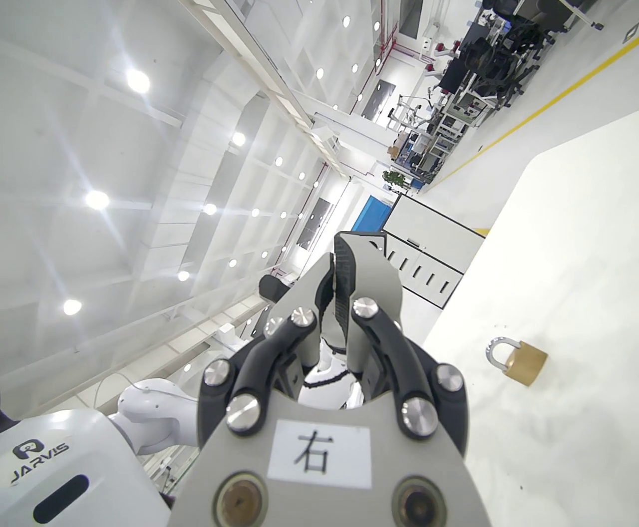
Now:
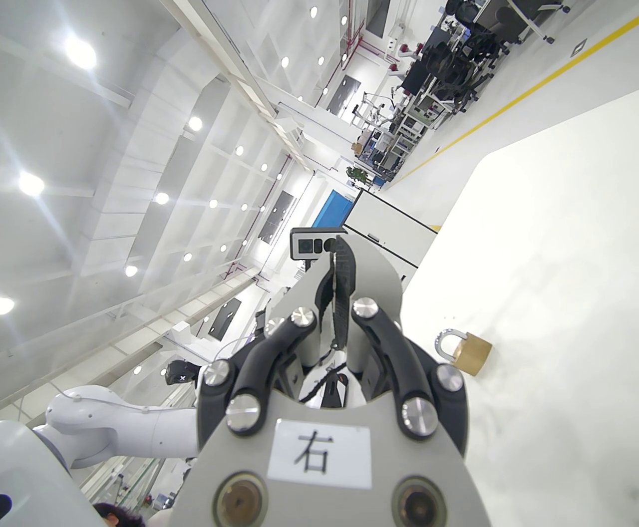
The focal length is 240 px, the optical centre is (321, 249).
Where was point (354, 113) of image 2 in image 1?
[390, 116]
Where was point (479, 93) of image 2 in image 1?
[525, 86]
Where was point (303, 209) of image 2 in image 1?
[340, 215]
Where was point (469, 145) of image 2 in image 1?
[517, 142]
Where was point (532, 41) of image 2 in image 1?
[579, 28]
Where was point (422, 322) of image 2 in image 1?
[469, 329]
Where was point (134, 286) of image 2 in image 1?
[186, 289]
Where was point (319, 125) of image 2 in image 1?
[355, 131]
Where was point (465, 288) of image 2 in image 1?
[517, 295]
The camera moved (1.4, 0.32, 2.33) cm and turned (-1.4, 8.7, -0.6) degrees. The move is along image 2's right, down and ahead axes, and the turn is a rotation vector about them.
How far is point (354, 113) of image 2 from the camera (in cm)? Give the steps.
In image 1: (390, 116)
Lens distortion: small
Corrected for the turn = (390, 116) rotated by (1.4, -8.7, 0.6) degrees = (354, 113)
Disparity in x = 354 − 354 = 0 px, too small to triangulate
Estimated depth ≈ 603.8 cm
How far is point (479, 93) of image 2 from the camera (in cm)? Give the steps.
In image 1: (525, 86)
Lens distortion: too large to triangulate
Estimated depth ≈ 346.8 cm
